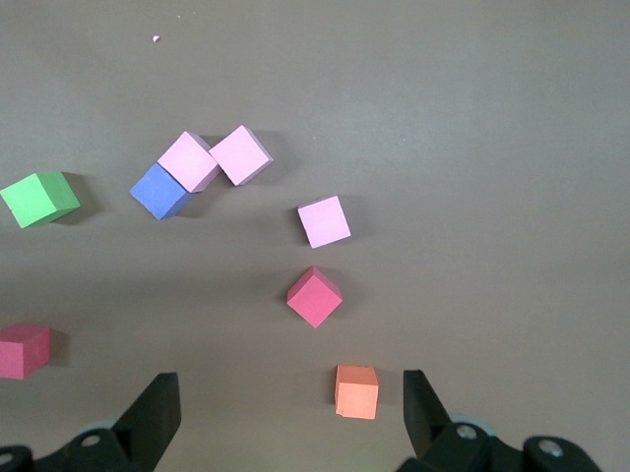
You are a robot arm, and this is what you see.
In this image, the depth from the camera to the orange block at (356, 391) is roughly 59.0 centimeters.
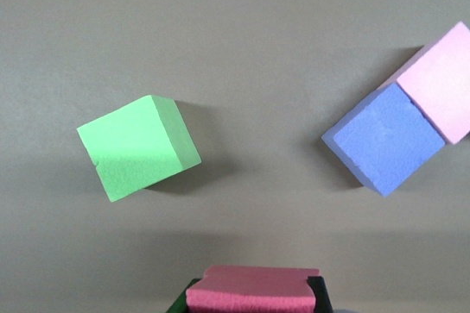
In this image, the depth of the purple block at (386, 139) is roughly 23.5 centimeters.
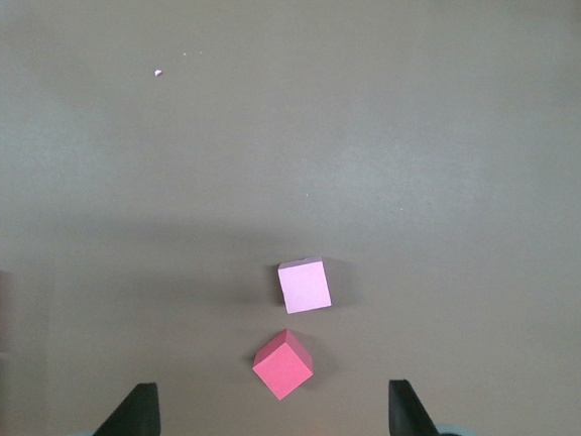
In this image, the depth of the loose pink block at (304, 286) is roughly 51.3 centimeters.
